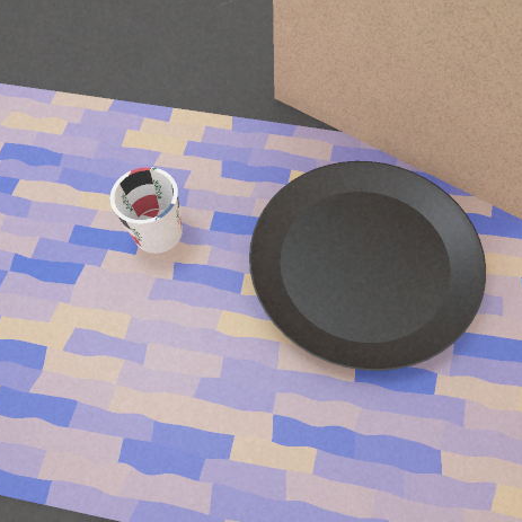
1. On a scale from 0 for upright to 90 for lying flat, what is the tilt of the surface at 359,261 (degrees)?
approximately 90 degrees
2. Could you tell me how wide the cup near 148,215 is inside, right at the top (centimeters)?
approximately 4.1cm
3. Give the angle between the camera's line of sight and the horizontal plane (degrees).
approximately 63 degrees
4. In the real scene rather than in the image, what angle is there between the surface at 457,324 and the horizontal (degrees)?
approximately 26 degrees
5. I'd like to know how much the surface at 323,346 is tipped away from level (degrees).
approximately 25 degrees
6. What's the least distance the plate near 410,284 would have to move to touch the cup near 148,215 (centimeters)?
approximately 5.4cm
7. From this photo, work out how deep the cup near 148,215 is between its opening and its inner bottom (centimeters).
approximately 4.5cm
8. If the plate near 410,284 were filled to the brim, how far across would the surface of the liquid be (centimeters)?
approximately 16.7cm
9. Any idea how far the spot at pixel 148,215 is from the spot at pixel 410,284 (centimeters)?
approximately 20.3cm
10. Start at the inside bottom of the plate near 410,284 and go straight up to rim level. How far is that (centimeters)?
approximately 1.0cm
